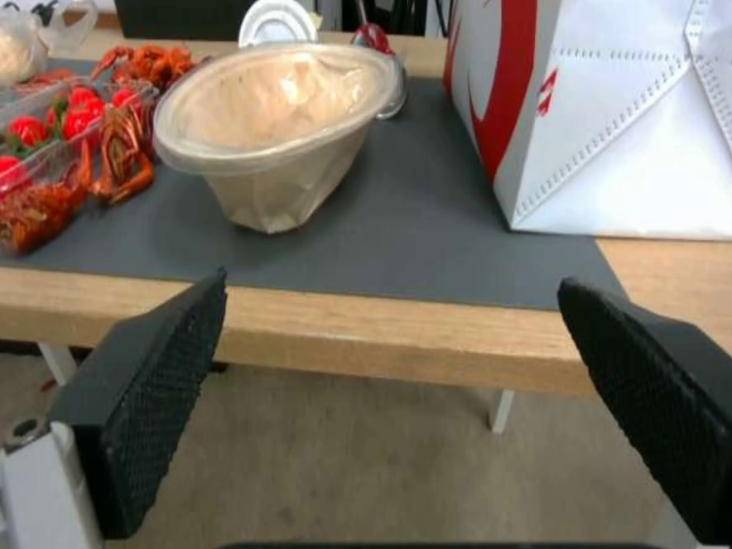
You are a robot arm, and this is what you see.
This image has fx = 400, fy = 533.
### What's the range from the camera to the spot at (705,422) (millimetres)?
72 millimetres

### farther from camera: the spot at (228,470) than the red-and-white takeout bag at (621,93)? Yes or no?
yes

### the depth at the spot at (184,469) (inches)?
39.9 inches

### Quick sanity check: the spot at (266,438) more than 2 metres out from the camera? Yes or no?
no

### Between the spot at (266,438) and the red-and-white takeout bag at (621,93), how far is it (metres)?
1.028 metres

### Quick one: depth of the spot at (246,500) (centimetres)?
97.9 centimetres

